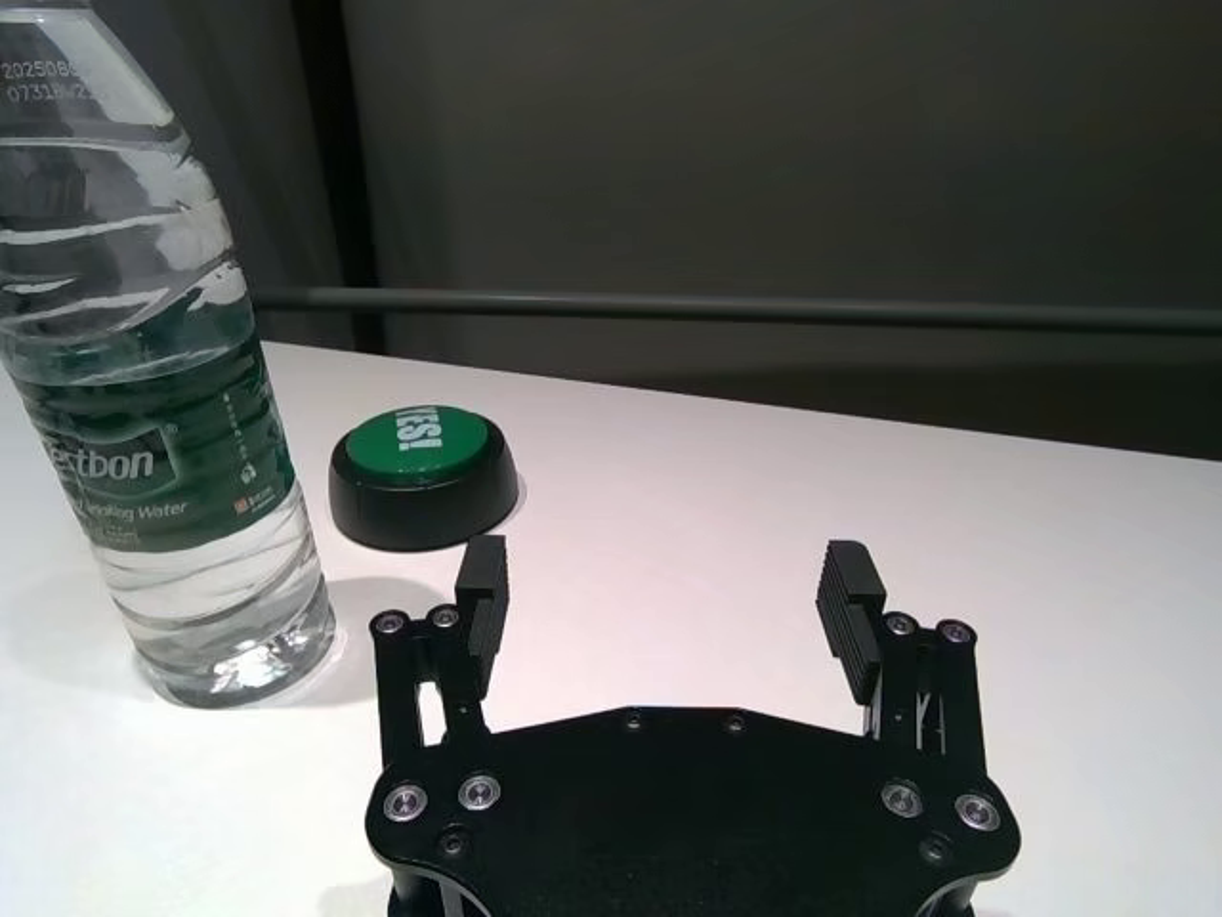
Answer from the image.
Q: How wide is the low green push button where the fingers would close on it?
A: 0.083 m
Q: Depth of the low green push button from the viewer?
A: 0.321 m
